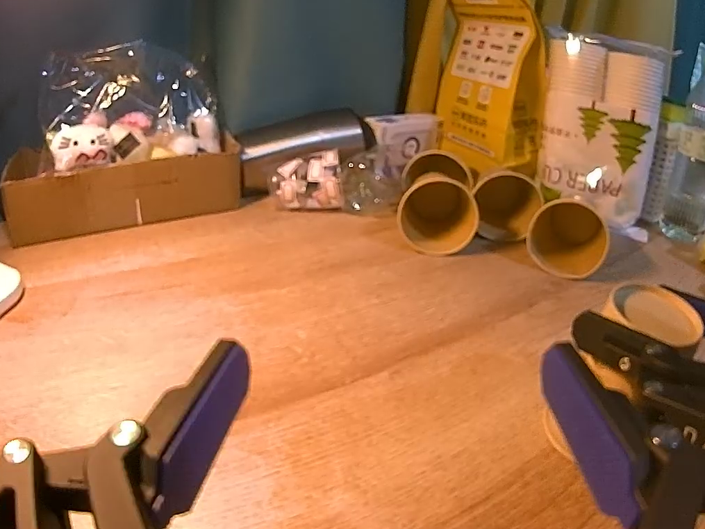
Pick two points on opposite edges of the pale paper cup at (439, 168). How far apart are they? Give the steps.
Real size ≈ 6.9 cm
Edge pixels: (404, 168), (469, 169)
Size in pixels = √((469 − 404)² + (169 − 168)²) = 65 px
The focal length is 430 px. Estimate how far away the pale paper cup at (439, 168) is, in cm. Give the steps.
Distance from the camera = focal length × real size ÷ size in pixels = 430 × 6.9 ÷ 65 = 45.6 cm
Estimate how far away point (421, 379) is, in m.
0.240
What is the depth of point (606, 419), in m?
0.077
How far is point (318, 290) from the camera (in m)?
0.313
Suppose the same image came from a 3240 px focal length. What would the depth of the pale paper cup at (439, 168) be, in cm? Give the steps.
Distance from the camera = focal length × real size ÷ size in pixels = 3240 × 6.9 ÷ 65 = 343.9 cm
